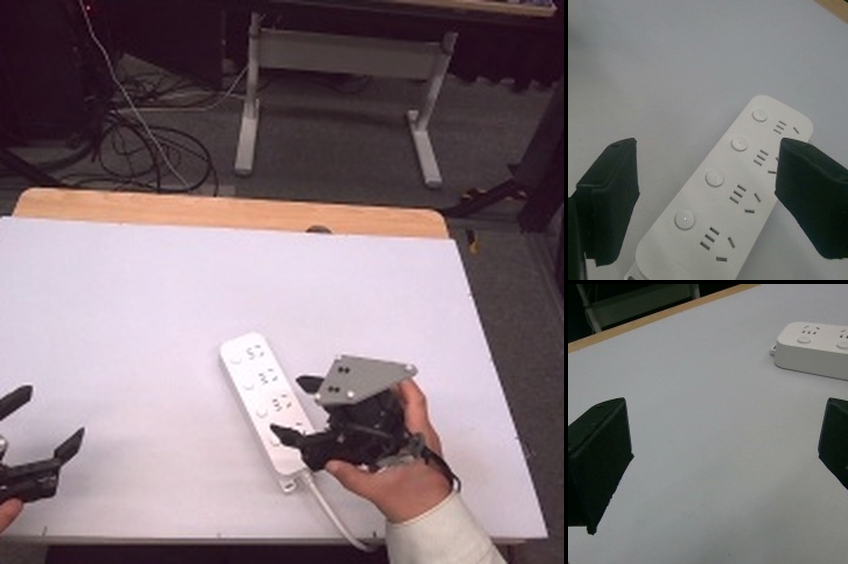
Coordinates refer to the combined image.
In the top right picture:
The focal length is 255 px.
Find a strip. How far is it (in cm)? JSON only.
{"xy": [727, 192], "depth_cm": 20.4}
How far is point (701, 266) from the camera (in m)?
0.17
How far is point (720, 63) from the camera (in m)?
0.34
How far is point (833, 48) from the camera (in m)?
0.39
